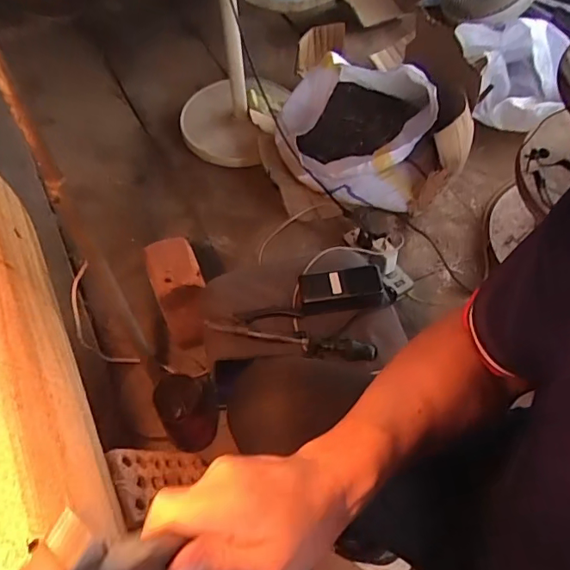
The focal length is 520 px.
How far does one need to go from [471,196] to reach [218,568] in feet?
3.659

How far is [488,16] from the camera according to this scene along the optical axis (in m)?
1.352

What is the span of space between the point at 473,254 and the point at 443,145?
0.257 meters

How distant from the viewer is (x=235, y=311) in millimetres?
833

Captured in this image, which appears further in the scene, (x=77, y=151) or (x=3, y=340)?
(x=77, y=151)

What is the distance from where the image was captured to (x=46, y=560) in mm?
217

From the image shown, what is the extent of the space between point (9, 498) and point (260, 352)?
17.99 inches

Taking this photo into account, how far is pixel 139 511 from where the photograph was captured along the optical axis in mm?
685

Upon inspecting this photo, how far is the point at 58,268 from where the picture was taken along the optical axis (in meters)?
1.102

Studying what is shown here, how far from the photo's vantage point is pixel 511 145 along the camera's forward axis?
1.283 metres

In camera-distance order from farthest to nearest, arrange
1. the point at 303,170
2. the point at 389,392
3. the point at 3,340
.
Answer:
the point at 303,170
the point at 3,340
the point at 389,392

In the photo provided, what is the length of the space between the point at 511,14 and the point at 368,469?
4.694 feet

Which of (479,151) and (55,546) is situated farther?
(479,151)

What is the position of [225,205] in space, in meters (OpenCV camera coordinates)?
(-0.140, -0.186, 1.208)

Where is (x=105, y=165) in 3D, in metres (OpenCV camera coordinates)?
(-0.450, -0.299, 1.299)

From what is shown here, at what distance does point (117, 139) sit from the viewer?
1.401m

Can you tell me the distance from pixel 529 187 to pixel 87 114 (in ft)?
3.825

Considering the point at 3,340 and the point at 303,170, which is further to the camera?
the point at 303,170

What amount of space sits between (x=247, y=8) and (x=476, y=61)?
0.610 meters

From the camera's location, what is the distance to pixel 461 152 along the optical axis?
1.131 meters

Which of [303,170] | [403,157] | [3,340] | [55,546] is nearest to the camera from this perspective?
[55,546]

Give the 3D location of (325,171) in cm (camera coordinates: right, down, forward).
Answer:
(8.7, -24.5, 112.0)

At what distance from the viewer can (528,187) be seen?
94.7 centimetres
